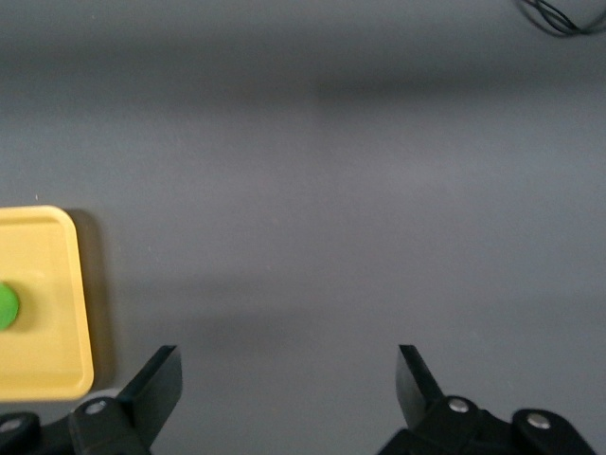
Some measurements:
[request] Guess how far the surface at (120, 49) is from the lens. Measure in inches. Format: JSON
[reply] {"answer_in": 18.6}
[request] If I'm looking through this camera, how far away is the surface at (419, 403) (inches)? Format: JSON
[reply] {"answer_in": 4.6}
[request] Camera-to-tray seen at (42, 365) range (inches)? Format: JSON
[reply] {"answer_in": 20.6}
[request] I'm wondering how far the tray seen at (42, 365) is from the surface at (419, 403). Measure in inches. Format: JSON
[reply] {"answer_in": 23.5}
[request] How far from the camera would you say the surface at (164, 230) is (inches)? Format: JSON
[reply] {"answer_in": 19.5}
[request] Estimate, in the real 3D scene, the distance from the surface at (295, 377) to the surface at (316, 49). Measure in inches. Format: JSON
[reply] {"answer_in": 17.2}
